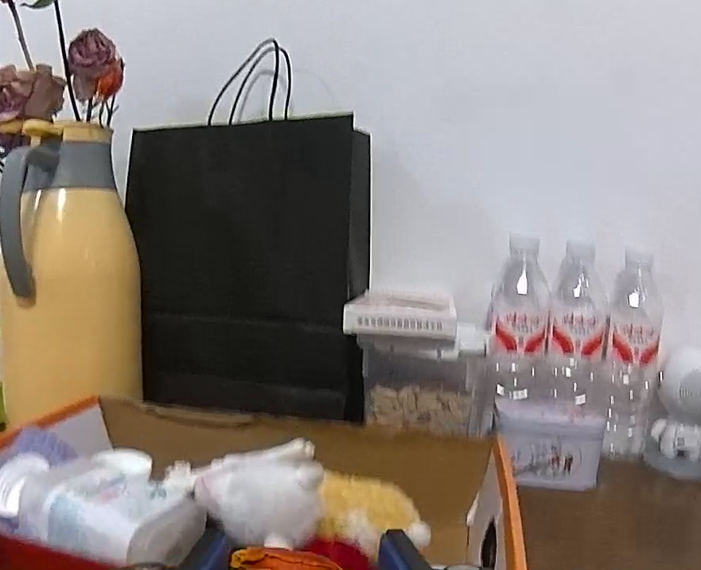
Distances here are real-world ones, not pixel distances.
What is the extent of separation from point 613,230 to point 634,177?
0.067 meters

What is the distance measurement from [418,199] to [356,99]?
0.134 metres

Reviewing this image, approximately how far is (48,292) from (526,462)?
1.446 feet

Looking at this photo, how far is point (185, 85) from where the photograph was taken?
0.690 metres

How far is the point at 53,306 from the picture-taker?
451 mm

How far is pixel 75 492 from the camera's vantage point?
0.258 metres

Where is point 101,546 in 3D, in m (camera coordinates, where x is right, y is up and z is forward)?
(-0.114, -0.117, 0.234)

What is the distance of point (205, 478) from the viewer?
0.935 feet

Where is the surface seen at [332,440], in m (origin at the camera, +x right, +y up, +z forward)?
(-0.012, -0.112, 0.417)

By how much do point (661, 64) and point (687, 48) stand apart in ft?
0.147

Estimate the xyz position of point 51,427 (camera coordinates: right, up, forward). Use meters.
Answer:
(-0.220, -0.098, 0.387)

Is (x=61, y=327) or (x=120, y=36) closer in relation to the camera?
(x=61, y=327)

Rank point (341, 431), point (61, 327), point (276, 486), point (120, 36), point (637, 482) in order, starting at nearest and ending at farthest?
point (276, 486), point (341, 431), point (61, 327), point (637, 482), point (120, 36)

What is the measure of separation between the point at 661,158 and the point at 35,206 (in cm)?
63.2

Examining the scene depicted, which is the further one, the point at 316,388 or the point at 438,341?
the point at 316,388

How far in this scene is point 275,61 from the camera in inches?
26.27

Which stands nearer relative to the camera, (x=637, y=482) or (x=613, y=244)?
(x=637, y=482)

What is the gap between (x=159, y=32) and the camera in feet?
2.275

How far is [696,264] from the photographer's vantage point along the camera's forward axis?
0.588 meters

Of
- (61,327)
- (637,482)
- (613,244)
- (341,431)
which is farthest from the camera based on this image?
(613,244)

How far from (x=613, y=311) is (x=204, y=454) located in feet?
1.395

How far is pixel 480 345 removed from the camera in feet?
1.656

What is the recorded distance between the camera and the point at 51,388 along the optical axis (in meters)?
0.453
